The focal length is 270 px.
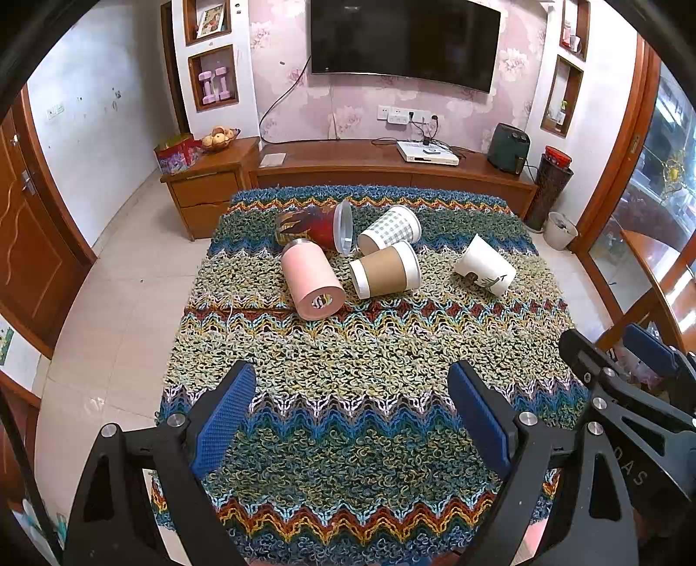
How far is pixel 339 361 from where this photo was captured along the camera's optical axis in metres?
0.323

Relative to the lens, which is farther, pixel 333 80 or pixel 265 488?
pixel 333 80

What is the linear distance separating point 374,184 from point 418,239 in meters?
1.037

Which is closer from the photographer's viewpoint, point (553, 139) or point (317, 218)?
point (317, 218)

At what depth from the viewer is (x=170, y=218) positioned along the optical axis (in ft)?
5.203

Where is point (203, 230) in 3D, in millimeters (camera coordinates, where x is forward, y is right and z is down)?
(1382, -853, -353)

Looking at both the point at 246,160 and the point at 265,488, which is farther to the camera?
the point at 246,160

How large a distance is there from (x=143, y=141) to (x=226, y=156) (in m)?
1.685

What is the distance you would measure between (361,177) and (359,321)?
114.3 centimetres

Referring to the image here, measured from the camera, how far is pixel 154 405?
84.1cm

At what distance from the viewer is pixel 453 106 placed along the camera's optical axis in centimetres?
130.6

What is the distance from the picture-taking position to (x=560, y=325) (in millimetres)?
352

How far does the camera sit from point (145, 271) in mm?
1282

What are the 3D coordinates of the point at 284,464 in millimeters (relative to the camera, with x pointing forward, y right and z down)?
(245, -71, 191)

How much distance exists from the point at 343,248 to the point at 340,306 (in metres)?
0.120

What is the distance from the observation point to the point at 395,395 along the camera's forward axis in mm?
298

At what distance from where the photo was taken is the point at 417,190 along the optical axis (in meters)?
0.572

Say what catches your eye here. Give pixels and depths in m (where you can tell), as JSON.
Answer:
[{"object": "brown-sleeved paper cup", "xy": [384, 271], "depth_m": 0.342}, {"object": "pink tumbler", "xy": [311, 277], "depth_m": 0.323}, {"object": "wall TV", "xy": [403, 42]}, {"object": "grey checked cup", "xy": [389, 229], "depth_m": 0.390}, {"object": "wooden TV cabinet", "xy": [391, 168], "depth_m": 1.279}, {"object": "knitted zigzag cloth", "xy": [348, 392], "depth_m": 0.299}]
